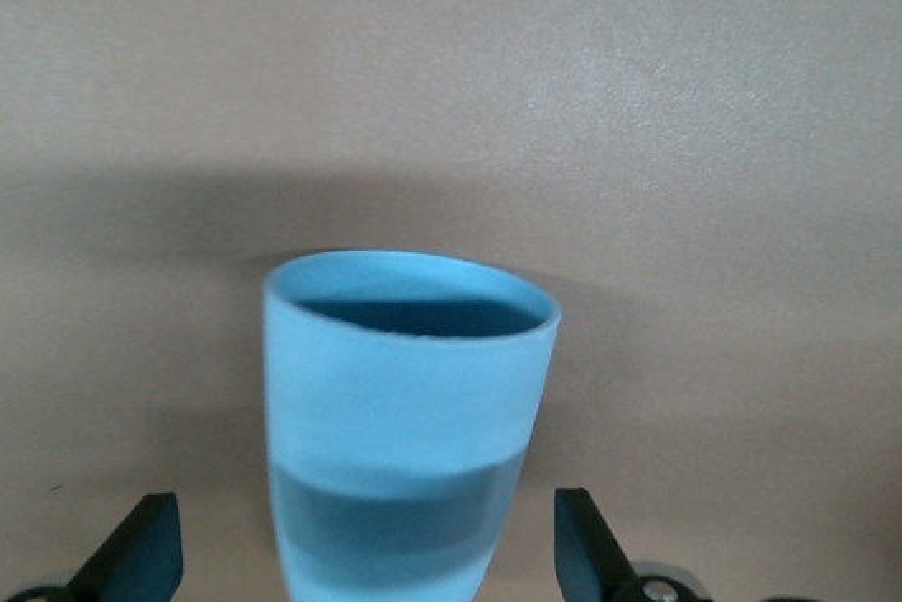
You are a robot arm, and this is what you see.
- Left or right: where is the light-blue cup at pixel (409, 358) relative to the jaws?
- right
